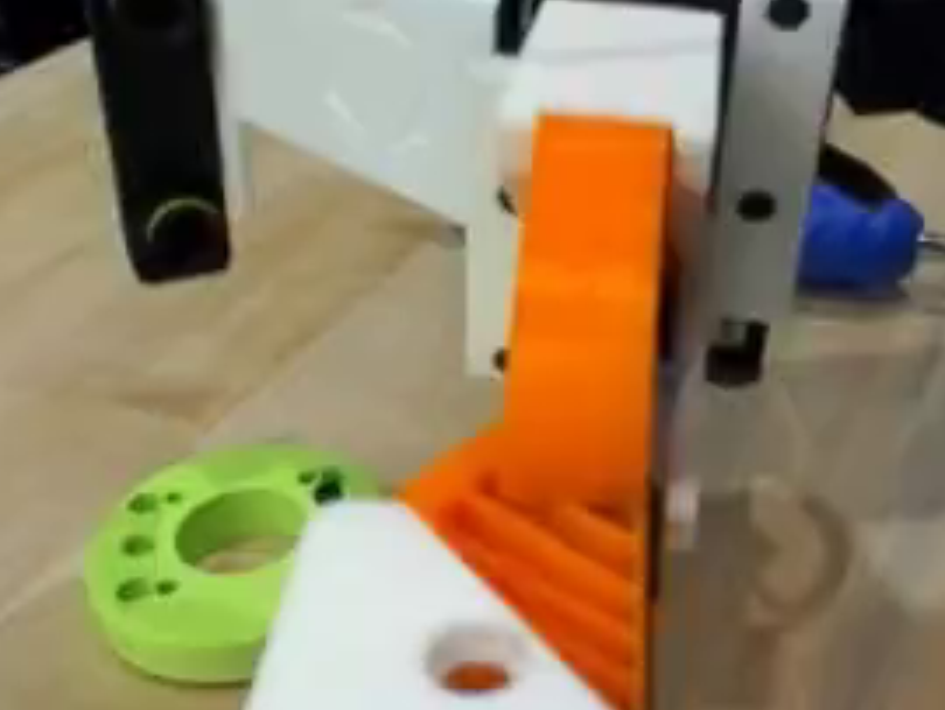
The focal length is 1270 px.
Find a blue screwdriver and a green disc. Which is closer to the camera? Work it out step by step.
Blue screwdriver: pixel (866, 239), depth ≈ 50.6 cm
Green disc: pixel (190, 557), depth ≈ 38.7 cm
Depths: 38.7 < 50.6
Closer: green disc
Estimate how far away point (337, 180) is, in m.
0.615
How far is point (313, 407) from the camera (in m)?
0.464
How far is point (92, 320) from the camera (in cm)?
51.2
